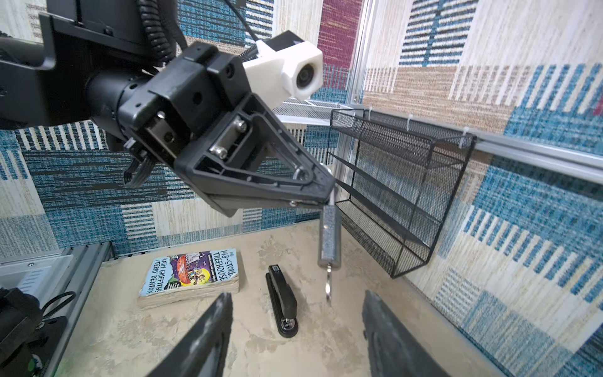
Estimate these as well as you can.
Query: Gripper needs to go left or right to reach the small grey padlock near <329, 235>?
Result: Right
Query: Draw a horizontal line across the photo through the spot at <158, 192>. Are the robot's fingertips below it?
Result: Yes
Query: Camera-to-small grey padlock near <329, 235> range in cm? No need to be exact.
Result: 11 cm
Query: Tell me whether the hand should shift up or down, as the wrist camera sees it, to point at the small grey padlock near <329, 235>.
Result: Up
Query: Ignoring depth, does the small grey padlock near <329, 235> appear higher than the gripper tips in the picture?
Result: Yes
